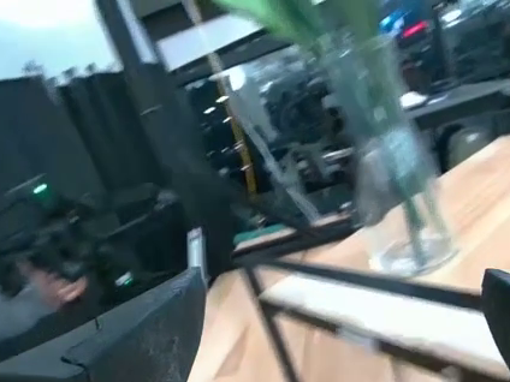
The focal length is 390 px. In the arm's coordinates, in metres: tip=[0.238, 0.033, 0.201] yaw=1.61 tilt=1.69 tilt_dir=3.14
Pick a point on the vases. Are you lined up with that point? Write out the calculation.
Vases: pixel (403, 198)
Going straight down, the gripper lands: below the picture
Error right in the picture ≈ 0.043 m
Error up in the picture ≈ 0.141 m
Picture right, in the arm's axes = (cos(yaw), sin(yaw)) = (cos(1.61), sin(1.61)) = (-0.039, 0.999)
Picture up, in the arm's axes = (-sin(yaw), cos(yaw)) = (-0.999, -0.039)
Move = error right · picture right + error up · picture up = 0.043 · (-0.039, 0.999) + 0.141 · (-0.999, -0.039) = (-0.143, 0.037) m
Goal = tip + move = (0.238, 0.033) + (-0.143, 0.037) = (0.095, 0.070) m
Distance to move = √((-0.143)² + 0.037²) = 0.148 m
Lined up (within 0.02 m)? 0.148 ≥ 0.02, so no
